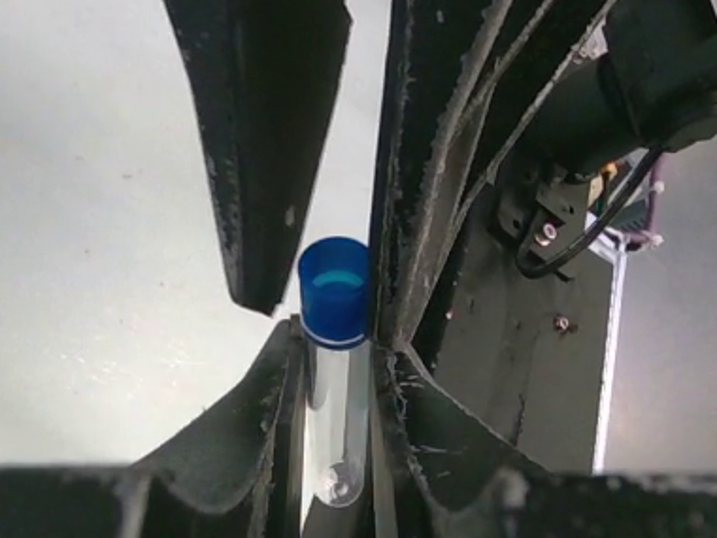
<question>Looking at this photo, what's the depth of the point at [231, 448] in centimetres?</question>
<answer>8.4 centimetres.</answer>
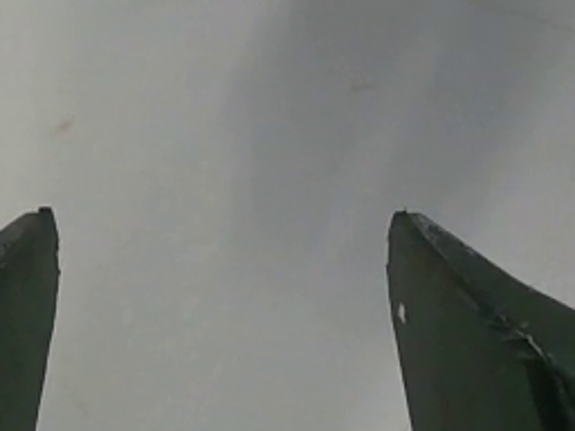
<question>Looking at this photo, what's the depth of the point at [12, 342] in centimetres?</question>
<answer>11.6 centimetres.</answer>
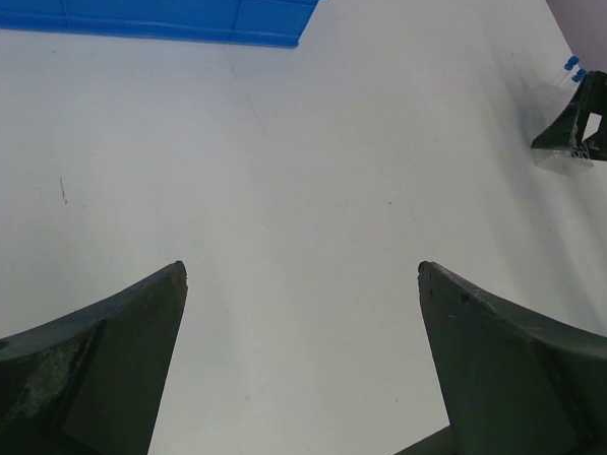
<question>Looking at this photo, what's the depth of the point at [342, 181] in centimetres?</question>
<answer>45.6 centimetres.</answer>
